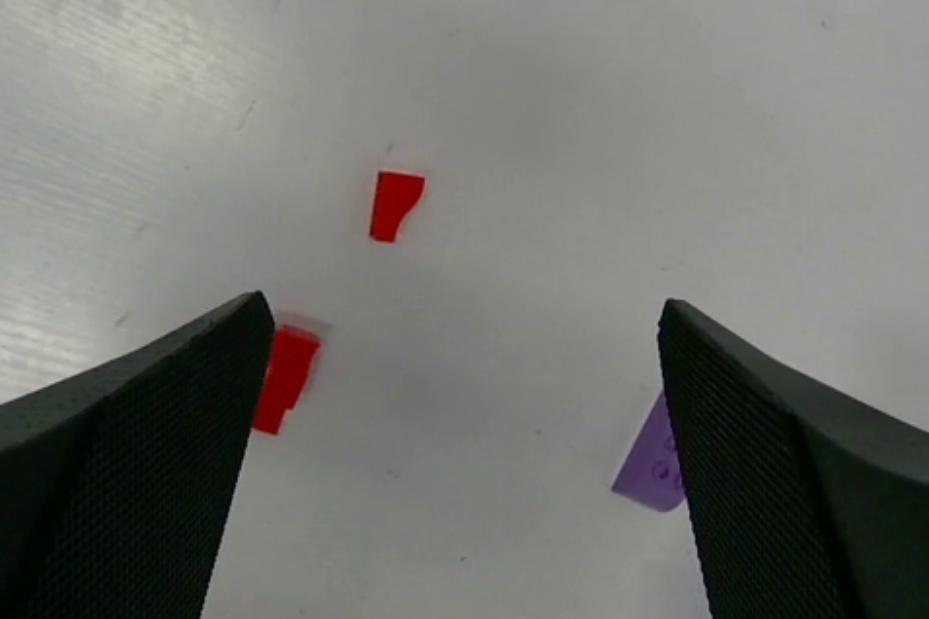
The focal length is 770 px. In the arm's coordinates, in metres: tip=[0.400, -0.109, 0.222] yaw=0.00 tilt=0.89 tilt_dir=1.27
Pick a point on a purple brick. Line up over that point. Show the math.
Purple brick: at (647, 477)
Spot straight below the gripper: (323, 235)
Offset right in the picture ~ 0.175 m
Offset up in the picture ~ -0.137 m
Picture right, in the arm's axes = (cos(yaw), sin(yaw)) = (cos(0.00), sin(0.00)) = (1.000, 0.000)
Picture up, in the arm's axes = (-sin(yaw), cos(yaw)) = (0.000, 1.000)
Move = offset right * picture right + offset up * picture up = 0.175 * (1.000, 0.000) + (-0.137) * (0.000, 1.000) = (0.175, -0.137) m
Target = tip + move = (0.400, -0.109) + (0.175, -0.137) = (0.575, -0.246) m
Length of the move = sqrt(0.175**2 + (-0.137)**2) = 0.222 m
Lined up before the move (within 0.02 m)? 0.222 >= 0.02, so no
